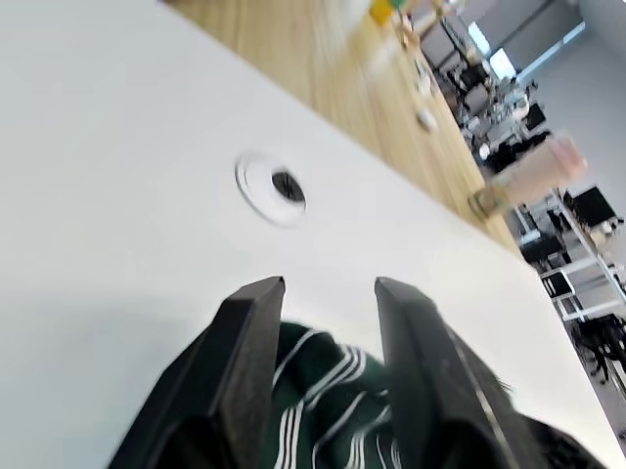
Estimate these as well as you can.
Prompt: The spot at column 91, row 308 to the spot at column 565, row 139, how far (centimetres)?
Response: 68.1 centimeters

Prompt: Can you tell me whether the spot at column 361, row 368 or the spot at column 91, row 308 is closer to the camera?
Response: The spot at column 91, row 308

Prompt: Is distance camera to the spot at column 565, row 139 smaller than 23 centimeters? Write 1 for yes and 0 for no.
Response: 0

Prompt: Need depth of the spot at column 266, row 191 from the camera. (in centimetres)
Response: 21.3 centimeters

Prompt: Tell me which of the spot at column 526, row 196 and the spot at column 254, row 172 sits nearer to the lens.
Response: The spot at column 254, row 172

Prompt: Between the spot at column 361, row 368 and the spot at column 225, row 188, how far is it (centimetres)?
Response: 14.0 centimeters

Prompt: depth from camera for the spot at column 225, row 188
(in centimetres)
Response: 18.9 centimeters

